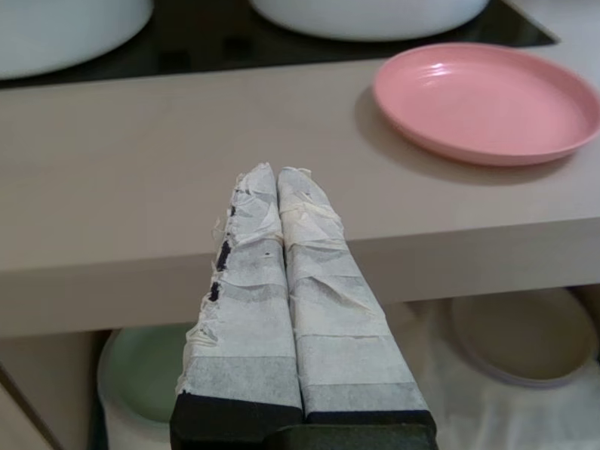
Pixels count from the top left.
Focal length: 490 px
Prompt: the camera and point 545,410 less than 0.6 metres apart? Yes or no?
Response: no

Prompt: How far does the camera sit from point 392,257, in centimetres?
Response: Maybe 39.1 centimetres.

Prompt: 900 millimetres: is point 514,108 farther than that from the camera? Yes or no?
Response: no

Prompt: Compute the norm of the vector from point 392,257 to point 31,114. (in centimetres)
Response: Approximately 38.9 centimetres.

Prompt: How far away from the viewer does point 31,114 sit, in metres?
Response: I'd say 0.480 metres.

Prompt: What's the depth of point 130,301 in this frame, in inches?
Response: About 15.0 inches from the camera.

